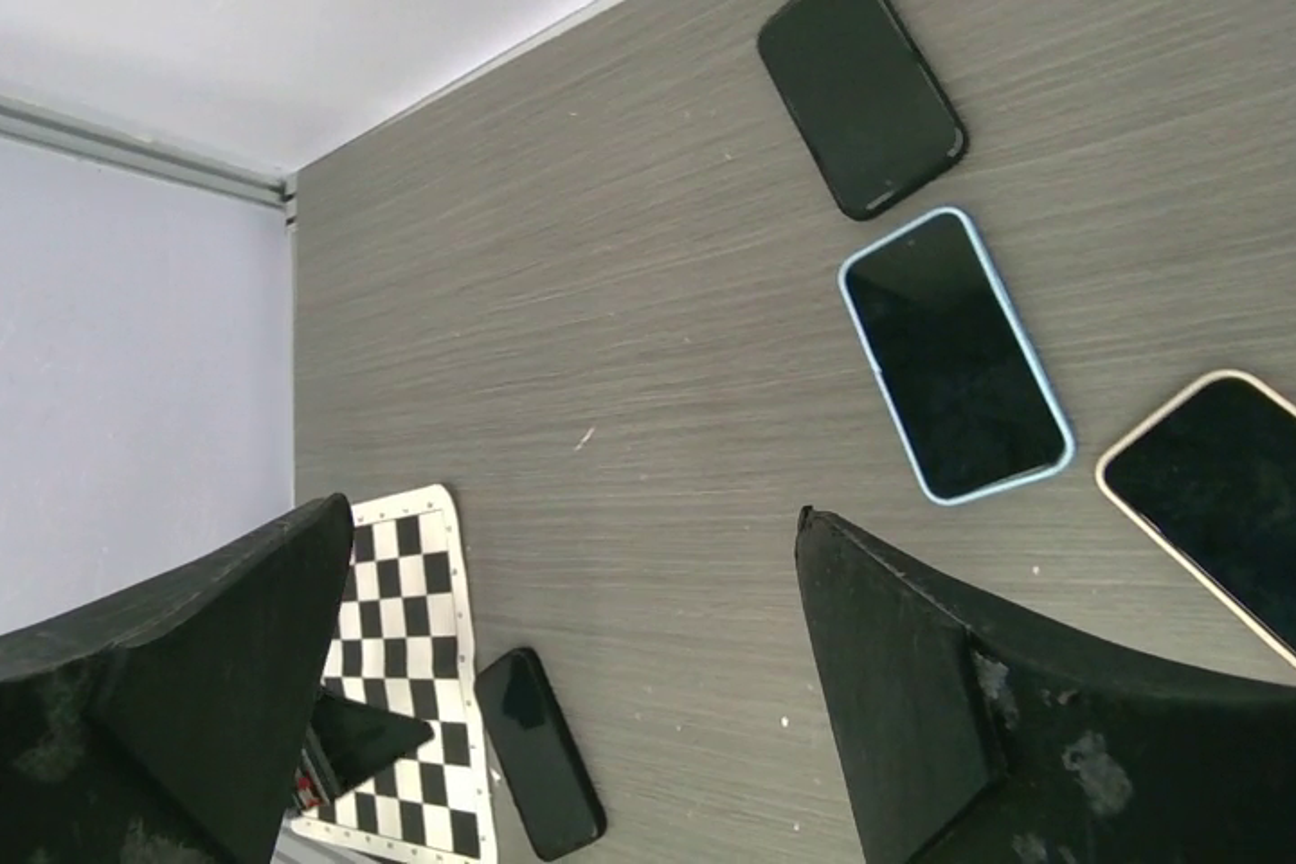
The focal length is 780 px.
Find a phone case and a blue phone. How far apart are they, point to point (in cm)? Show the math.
Phone case: at (942, 211), depth ≈ 42.0 cm
Blue phone: at (974, 409), depth ≈ 40.6 cm
Offset in the image plane ≈ 10.9 cm
Depth offset = 42.0 - 40.6 = 1.4 cm
Straight-line distance = √(offset in the image plane² + depth offset²) = √(10.9² + 1.4²) = 11.0 cm
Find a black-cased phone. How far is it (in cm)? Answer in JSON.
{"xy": [560, 810], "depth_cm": 58.4}
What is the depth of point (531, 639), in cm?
62.2
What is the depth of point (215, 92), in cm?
73.9
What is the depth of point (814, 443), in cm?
47.4
